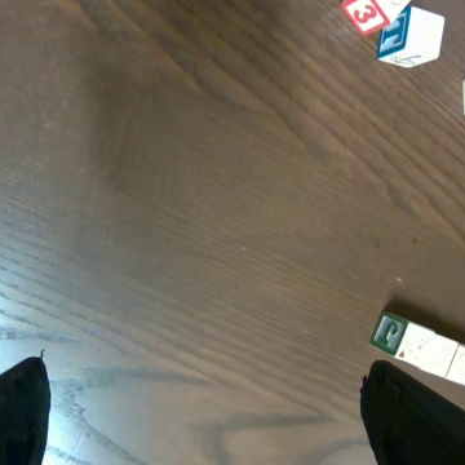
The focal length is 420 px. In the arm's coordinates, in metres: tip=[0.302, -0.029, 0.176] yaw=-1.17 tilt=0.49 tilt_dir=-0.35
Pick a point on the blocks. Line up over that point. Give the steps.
Blocks: at (437, 351)
Spot straight below the gripper: (106, 255)
Gap right in the image ≈ 0.250 m
Gap up in the image ≈ -0.082 m
Image right, in the arm's axes = (cos(yaw), sin(yaw)) = (cos(-1.17), sin(-1.17)) = (0.390, -0.921)
Image up, in the arm's axes = (-sin(yaw), cos(yaw)) = (0.921, 0.390)
Move = gap right × image right + gap up × image up = 0.250 × (0.390, -0.921) + (-0.082) × (0.921, 0.390) = (0.022, -0.262) m
Goal = tip + move = (0.302, -0.029) + (0.022, -0.262) = (0.324, -0.291) m
Distance to move = √(0.022² + (-0.262)²) = 0.263 m
Lined up before moving (within 0.02 m)? 0.263 ≥ 0.02, so no
